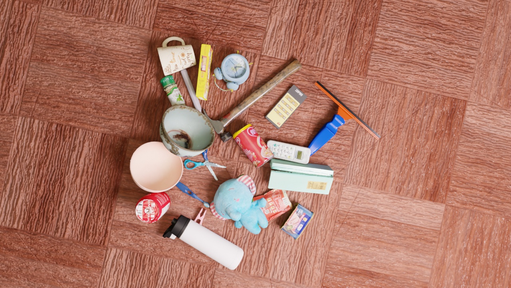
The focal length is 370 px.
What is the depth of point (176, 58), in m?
1.040
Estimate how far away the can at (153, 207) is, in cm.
104.0
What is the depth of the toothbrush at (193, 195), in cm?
110.7
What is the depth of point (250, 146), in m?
1.048
